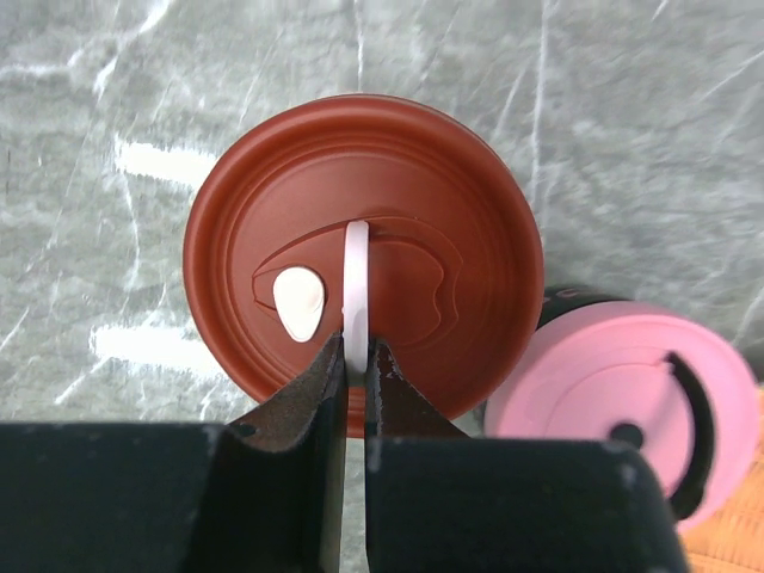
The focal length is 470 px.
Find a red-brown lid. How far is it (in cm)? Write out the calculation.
Location: (455, 250)
Endpoints: (185, 237), (540, 266)
Apparent size = √((540 − 185)² + (266 − 237)²) = 356 px
Physical size ≈ 10.6 cm
Depth = focal length × physical size / apparent size = 470 × 10.6 / 356 = 14.0 cm
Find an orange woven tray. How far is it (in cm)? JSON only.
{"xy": [728, 543], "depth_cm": 31.3}
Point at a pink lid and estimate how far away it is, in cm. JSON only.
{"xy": [592, 375], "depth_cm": 20.7}
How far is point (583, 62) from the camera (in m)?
0.255
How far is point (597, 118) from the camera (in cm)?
26.2
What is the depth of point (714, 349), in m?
0.203
